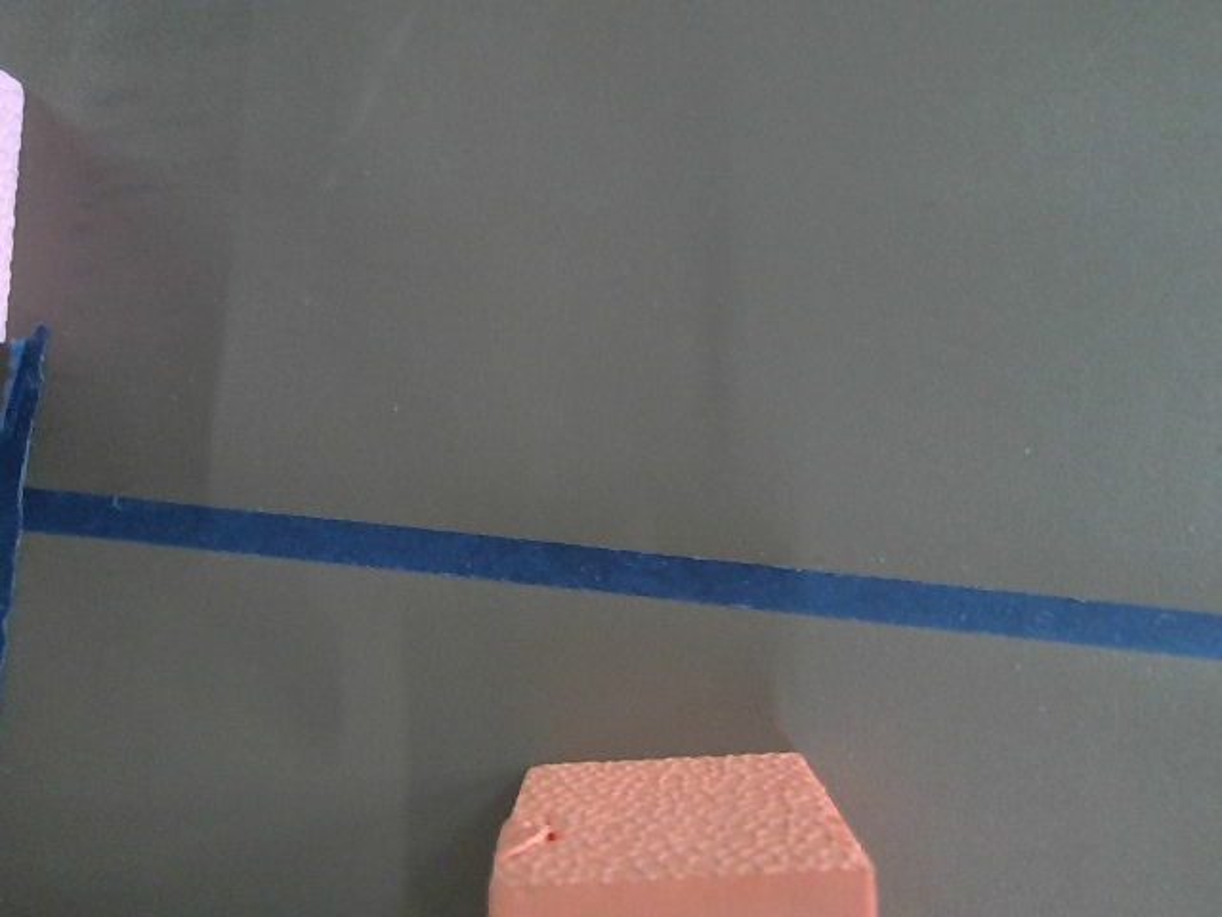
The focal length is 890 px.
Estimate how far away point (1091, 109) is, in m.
0.197
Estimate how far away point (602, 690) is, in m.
0.195
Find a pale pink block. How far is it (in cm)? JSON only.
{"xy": [736, 835], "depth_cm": 14.9}
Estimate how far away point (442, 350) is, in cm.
19.9
